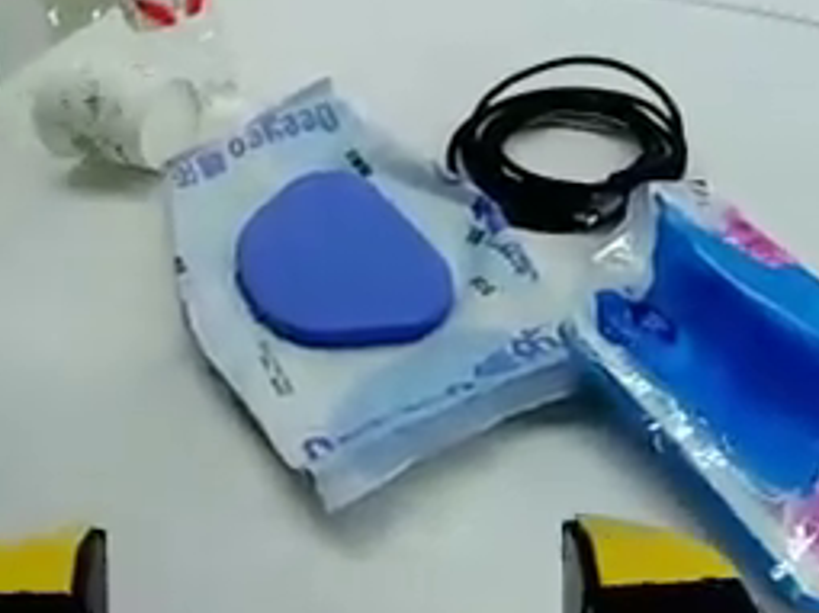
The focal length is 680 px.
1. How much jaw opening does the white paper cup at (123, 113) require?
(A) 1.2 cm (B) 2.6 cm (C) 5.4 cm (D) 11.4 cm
(C)
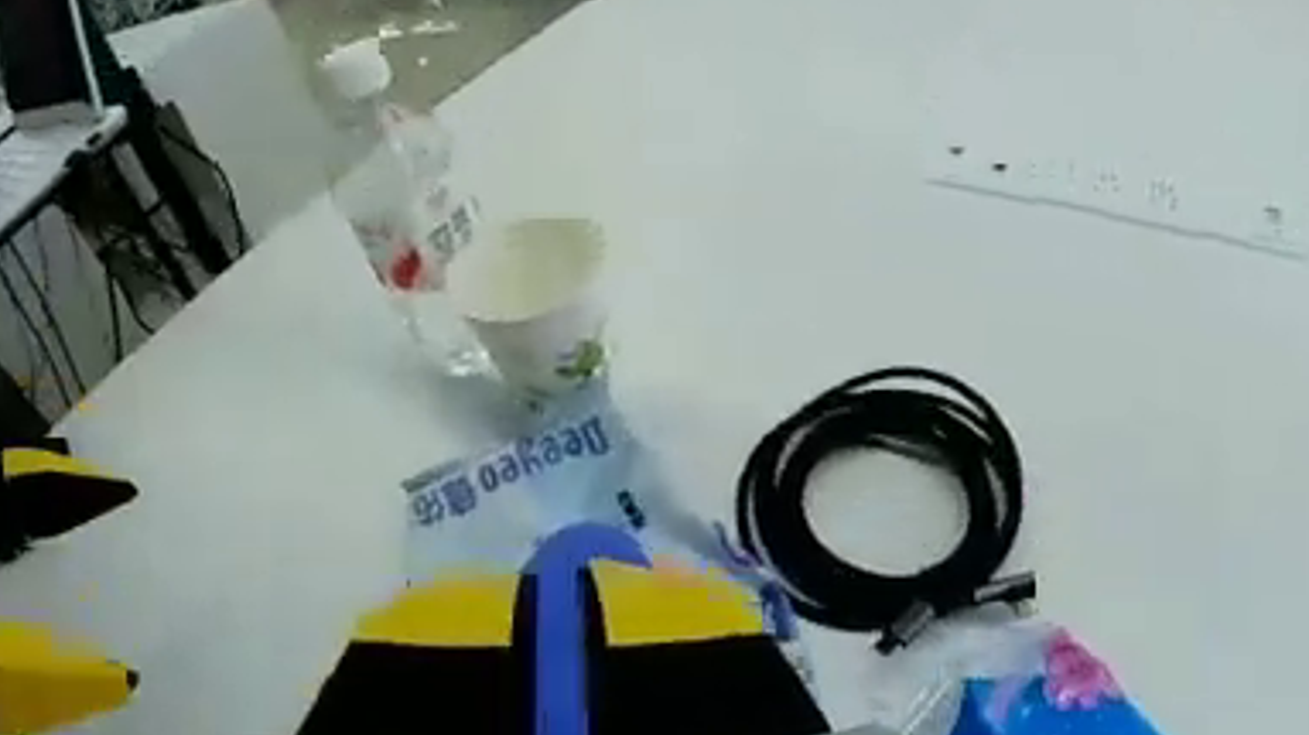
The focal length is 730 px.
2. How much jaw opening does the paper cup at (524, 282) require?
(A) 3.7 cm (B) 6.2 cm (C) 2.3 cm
(B)
